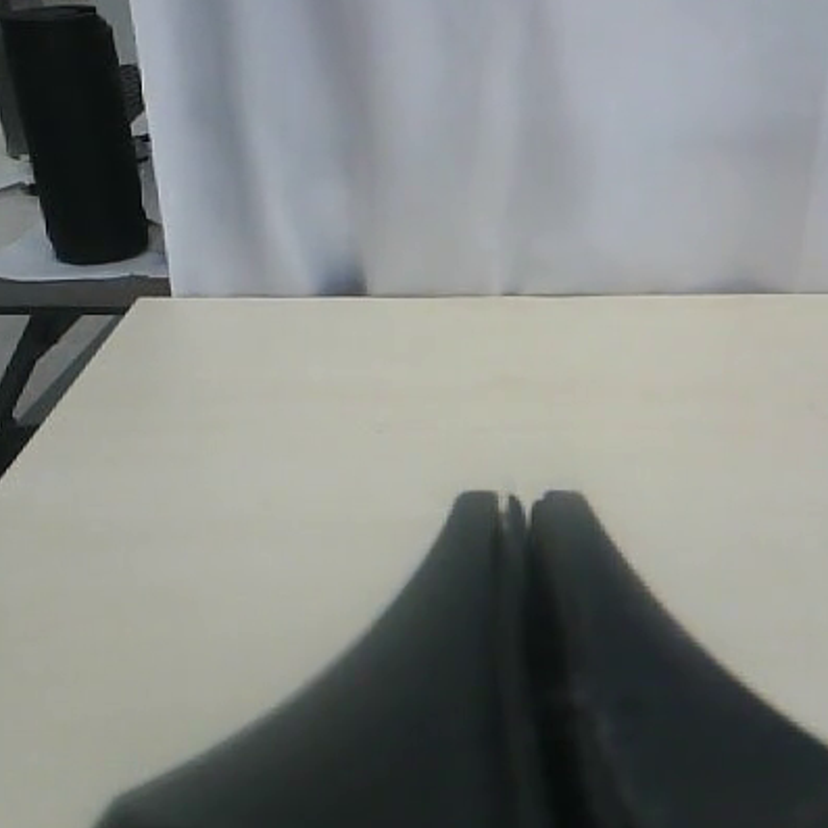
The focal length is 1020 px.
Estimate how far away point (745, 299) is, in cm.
69.7
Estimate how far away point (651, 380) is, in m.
0.593
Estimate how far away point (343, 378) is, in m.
0.598
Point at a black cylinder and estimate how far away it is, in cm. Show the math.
Pixel: (71, 134)
Edge pixels: (49, 4), (105, 261)
Size in pixels = sqrt((105 - 49)^2 + (261 - 4)^2) = 263 px
Actual size: about 18.4 cm
Distance from the camera = focal length * actual size / size in pixels = 1020 * 18.4 / 263 = 71.4 cm
